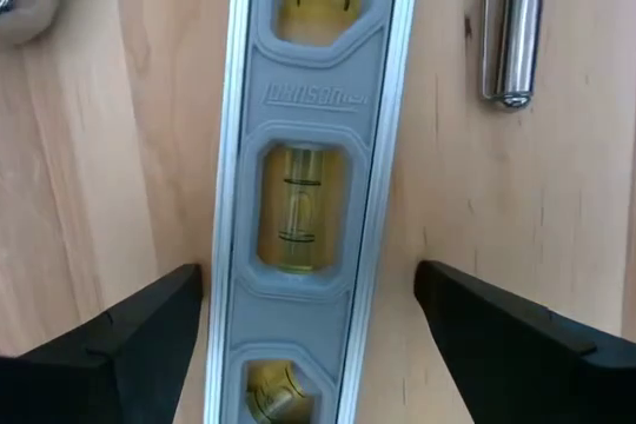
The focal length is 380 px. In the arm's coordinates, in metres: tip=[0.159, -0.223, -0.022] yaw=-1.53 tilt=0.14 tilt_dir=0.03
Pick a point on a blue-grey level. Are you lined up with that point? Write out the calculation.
Blue-grey level: at (306, 212)
Going straight down, the gripper lands at: (315, 282)
Gap right in the image ≈ -0.004 m
Gap up in the image ≈ 0.024 m
Image right, in the arm's axes = (cos(yaw), sin(yaw)) = (cos(-1.53), sin(-1.53)) = (0.041, -0.999)
Image up, in the arm's axes = (-sin(yaw), cos(yaw)) = (0.999, 0.041)
Move = gap right * image right + gap up * image up = -0.004 * (0.041, -0.999) + 0.024 * (0.999, 0.041) = (0.024, 0.005) m
Target = tip + move = (0.159, -0.223) + (0.024, 0.005) = (0.183, -0.218) m
Distance to move = sqrt(0.024^2 + 0.005^2) = 0.025 m
Lined up (within 0.02 m)? 0.025 >= 0.02, so no
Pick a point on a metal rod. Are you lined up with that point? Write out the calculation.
Metal rod: at (512, 53)
Going straight down, the gripper lands at: (315, 282)
Gap right in the image ≈ 0.040 m
Gap up in the image ≈ 0.059 m
Image right, in the arm's axes = (cos(yaw), sin(yaw)) = (cos(-1.53), sin(-1.53)) = (0.041, -0.999)
Image up, in the arm's axes = (-sin(yaw), cos(yaw)) = (0.999, 0.041)
Move = gap right * image right + gap up * image up = 0.040 * (0.041, -0.999) + 0.059 * (0.999, 0.041) = (0.061, -0.038) m
Target = tip + move = (0.159, -0.223) + (0.061, -0.038) = (0.220, -0.261) m
Distance to move = sqrt(0.061^2 + (-0.038)^2) = 0.072 m
Lined up (within 0.02 m)? 0.072 >= 0.02, so no
